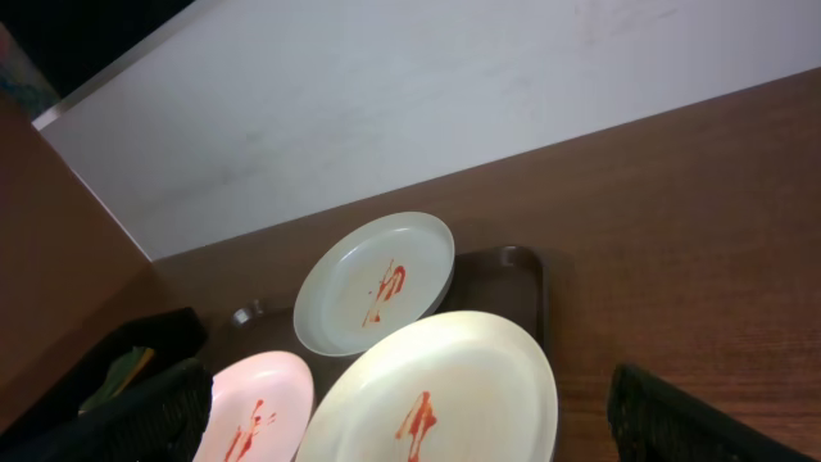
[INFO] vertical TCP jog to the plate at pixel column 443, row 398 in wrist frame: Down: 15.5 cm
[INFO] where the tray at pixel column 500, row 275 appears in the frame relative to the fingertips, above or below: Above
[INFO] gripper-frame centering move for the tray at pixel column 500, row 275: Right: 8.6 cm, then down: 12.9 cm
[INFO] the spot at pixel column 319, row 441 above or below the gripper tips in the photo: Below
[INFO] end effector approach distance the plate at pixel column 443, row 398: 14.2 cm
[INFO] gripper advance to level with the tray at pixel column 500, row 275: 26.5 cm
